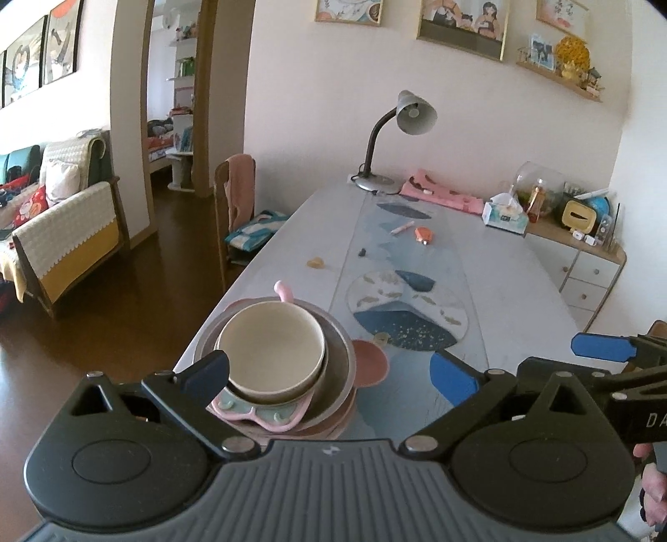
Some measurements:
What's the depth to pixel (171, 233)? In m, please. Roughly is fine. Format: JSON
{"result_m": 2.2}
What's the 3D distance pixel (427, 170) to pixel (239, 23)? In m, please. Roughly is fine. Format: JSON
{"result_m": 2.3}
Please compute the straight-line distance between pixel (171, 233) and pixel (322, 312). In m, please. Roughly is fine. Format: JSON
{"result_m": 2.3}
